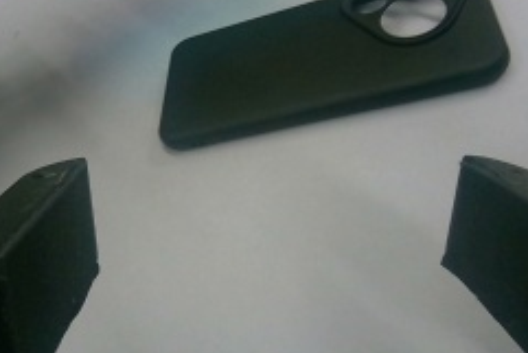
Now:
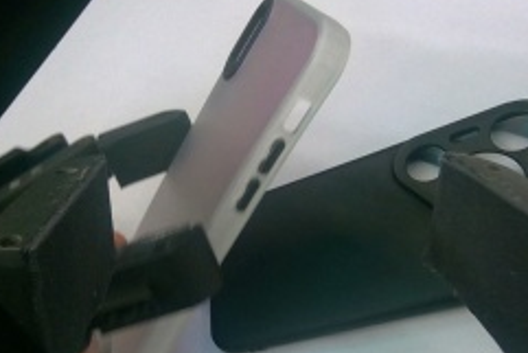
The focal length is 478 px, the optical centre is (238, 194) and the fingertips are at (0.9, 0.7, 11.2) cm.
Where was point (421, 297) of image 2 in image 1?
[361, 92]
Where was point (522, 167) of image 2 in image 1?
[446, 5]
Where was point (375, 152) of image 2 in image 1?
out of view
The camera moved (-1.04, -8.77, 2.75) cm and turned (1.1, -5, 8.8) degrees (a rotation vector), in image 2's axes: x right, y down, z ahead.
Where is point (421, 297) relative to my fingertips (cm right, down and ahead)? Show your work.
Same point in image 1: (361, 92)
Lens distortion: small
Without the rotation = (361, 92) rotated by (-1.1, 5, -8.8) degrees = (389, 78)
Shift in y = 78 - 297 = -219 px
Pixels from centre = 78 - 194 = -116 px
Depth = (focal length * move down - pixels from centre * move ahead) / shift = (478 * (-8.77) - (-116) * 2.75) / (-219) = (-4192.06 - (-319)) / (-219) = -3873.06 / (-219) = 17.7 cm
Right of the camera = (x - centre x) * depth / focal length = (421 - 238) * 17.7 / 478 = 6.8 cm
Down from the camera = (y - centre y) * depth / focal length = (297 - 194) * 17.7 / 478 = 3.8 cm
Offset = (right, down, depth) - fingertips = (6.8, 3.8, 17.7) - (0.9, 0.7, 11.2) = (5.9, 3.1, 6.5) cm
Between the fingers? no
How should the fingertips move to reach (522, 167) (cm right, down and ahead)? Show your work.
Same point in image 1: (446, 5)
Lens distortion: small
Without the rotation = (446, 5) rotated by (-1.1, 5, -8.8) degrees = (463, -26)
Shift in y = -26 - 167 = -193 px
Pixels from centre = -26 - 194 = -220 px
Depth = (focal length * move down - pixels from centre * move ahead) / shift = (478 * (-8.77) - (-220) * 2.75) / (-193) = (-4192.06 - (-605)) / (-193) = -3587.06 / (-193) = 18.6 cm
Right of the camera = (x - centre x) * depth / focal length = (522 - 238) * 18.6 / 478 = 11.1 cm
Down from the camera = (y - centre y) * depth / focal length = (167 - 194) * 18.6 / 478 = -1.1 cm
Offset = (right, down, depth) - fingertips = (11.1, -1.1, 18.6) - (0.9, 0.7, 11.2) = (10.2, -1.8, 7.4) cm
Between the fingers? no
